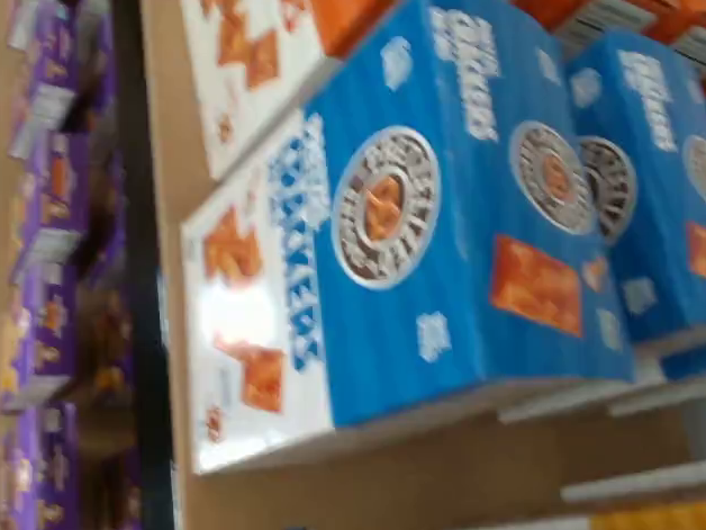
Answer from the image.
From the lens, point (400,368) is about 217 mm away.
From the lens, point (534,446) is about 491 mm away.
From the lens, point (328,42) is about 315 mm away.
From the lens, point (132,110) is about 458 mm away.
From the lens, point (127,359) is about 857 mm away.
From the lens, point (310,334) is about 264 mm away.
